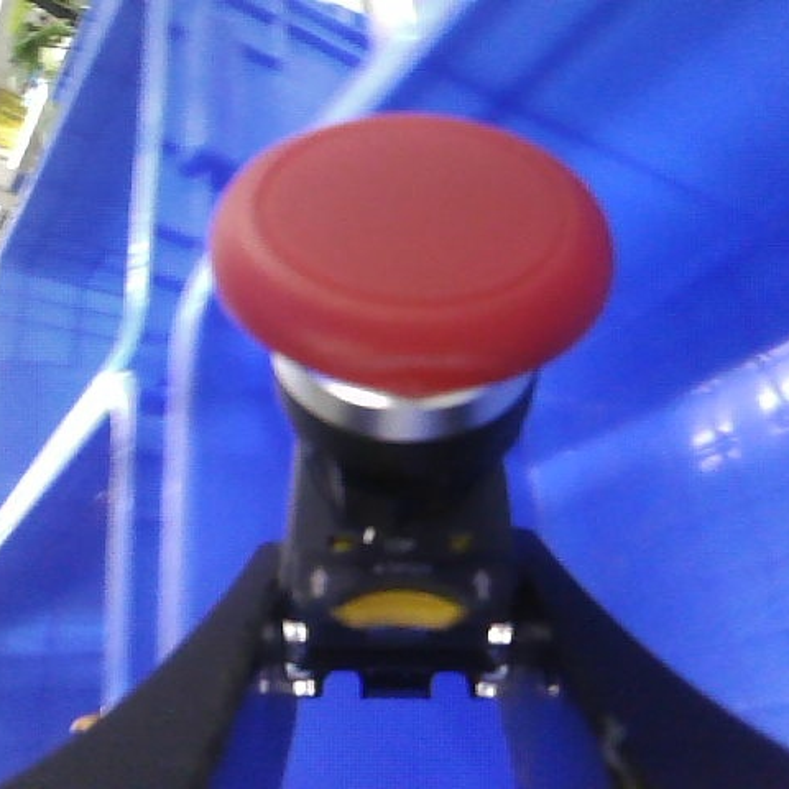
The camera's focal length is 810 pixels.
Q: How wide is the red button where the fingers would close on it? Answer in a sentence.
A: Width-wise, the red button comes in at 4 centimeters.
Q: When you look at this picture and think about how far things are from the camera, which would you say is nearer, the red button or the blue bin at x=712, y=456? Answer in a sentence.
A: In this photo, of the red button and the blue bin at x=712, y=456, the one closer to the camera is the red button.
